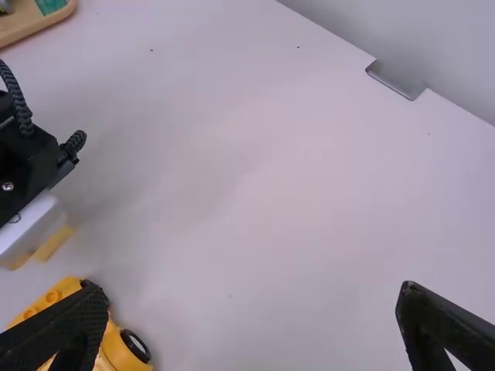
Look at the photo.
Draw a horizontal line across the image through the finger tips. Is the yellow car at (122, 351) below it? Yes.
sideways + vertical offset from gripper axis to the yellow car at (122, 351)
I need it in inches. It's 3 in left and 4 in down.
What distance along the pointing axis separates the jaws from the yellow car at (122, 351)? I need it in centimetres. About 5 cm along the axis.
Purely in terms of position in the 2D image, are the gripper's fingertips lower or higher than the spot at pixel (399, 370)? In the 2D image, the gripper's fingertips appear higher than the spot at pixel (399, 370).
